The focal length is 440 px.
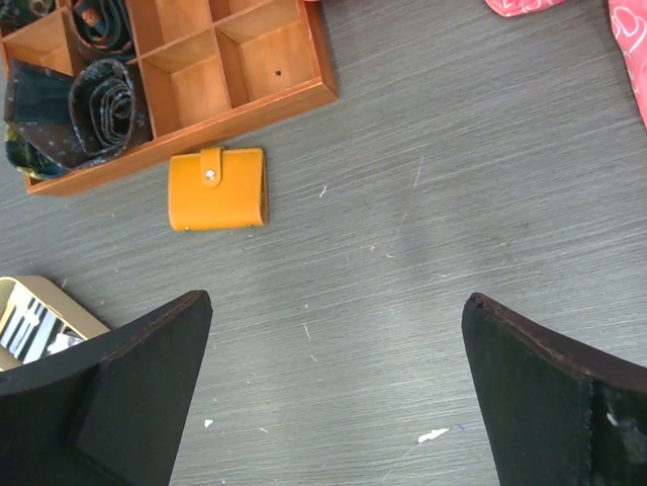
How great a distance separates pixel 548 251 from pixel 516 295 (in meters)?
0.045

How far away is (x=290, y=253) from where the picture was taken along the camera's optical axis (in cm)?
43.4

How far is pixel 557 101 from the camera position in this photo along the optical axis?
1.164ft

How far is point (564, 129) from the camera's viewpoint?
354 millimetres

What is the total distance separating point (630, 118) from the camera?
33.8 cm

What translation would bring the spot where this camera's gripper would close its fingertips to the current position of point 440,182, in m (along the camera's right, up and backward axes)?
(0.101, 0.073, -0.238)

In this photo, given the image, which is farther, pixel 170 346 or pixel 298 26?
pixel 298 26

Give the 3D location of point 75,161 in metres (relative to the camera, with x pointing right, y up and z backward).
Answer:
(-0.244, 0.080, -0.440)

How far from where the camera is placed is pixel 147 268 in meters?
0.489

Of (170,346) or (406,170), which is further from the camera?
(406,170)

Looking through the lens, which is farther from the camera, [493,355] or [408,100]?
[408,100]

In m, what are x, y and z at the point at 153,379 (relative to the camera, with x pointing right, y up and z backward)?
(-0.041, -0.033, -0.107)

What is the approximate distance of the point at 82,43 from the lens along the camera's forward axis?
0.427 metres

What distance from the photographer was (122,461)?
0.092 metres

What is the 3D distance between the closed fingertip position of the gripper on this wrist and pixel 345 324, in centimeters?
27.4

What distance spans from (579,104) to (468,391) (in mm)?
260

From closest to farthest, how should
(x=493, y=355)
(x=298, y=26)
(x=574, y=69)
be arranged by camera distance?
(x=493, y=355) < (x=574, y=69) < (x=298, y=26)

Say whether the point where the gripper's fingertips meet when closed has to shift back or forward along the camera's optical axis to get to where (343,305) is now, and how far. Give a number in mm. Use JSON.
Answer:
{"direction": "forward", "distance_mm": 268}

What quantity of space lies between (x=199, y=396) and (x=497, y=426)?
41.4 centimetres

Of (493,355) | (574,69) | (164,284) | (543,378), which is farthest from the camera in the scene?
(164,284)

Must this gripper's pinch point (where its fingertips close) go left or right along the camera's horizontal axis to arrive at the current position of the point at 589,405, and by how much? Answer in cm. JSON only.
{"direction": "right", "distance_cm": 4.2}

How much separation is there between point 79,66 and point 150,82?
80 mm

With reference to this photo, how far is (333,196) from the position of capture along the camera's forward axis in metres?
0.419

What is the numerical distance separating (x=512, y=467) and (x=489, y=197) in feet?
0.987

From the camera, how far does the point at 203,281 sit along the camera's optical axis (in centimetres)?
46.6

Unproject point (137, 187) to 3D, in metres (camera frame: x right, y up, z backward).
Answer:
(-0.204, 0.061, -0.492)

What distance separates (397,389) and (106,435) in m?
0.347
